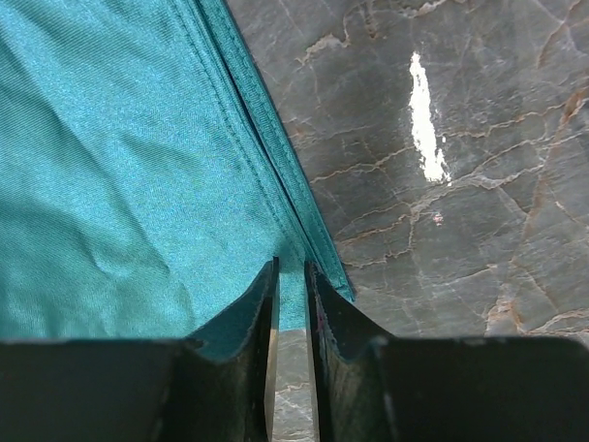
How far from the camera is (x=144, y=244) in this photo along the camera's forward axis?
0.535 ft

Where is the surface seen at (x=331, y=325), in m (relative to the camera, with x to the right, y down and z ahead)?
(0.008, 0.024, 0.086)

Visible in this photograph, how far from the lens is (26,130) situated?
14.3cm

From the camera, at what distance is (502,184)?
12.6cm

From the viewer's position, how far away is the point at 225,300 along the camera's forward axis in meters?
0.174

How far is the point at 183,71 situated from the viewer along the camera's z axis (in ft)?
0.397

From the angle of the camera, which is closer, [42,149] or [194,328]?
[42,149]

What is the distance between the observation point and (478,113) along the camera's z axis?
11.5 centimetres

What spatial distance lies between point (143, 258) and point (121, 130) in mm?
59

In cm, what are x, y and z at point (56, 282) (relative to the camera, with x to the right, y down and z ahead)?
(-11.6, 3.0, 18.3)

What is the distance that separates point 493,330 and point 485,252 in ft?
0.135

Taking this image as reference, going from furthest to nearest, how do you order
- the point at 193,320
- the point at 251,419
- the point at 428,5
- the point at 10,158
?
the point at 193,320, the point at 10,158, the point at 428,5, the point at 251,419

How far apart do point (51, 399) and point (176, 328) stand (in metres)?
0.165

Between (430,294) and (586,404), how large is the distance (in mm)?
127

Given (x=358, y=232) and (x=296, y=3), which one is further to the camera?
(x=358, y=232)

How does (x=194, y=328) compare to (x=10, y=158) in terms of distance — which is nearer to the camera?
(x=10, y=158)

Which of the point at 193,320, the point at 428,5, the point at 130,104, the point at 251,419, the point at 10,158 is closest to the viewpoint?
the point at 251,419

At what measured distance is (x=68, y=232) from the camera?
16.6 cm

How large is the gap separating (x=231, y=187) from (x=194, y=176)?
1.4 centimetres

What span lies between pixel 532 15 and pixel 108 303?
0.203 meters

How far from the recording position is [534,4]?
99 millimetres

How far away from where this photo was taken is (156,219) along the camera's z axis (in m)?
0.155

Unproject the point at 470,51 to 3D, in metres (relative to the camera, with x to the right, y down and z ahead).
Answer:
(0.050, -0.048, 0.107)
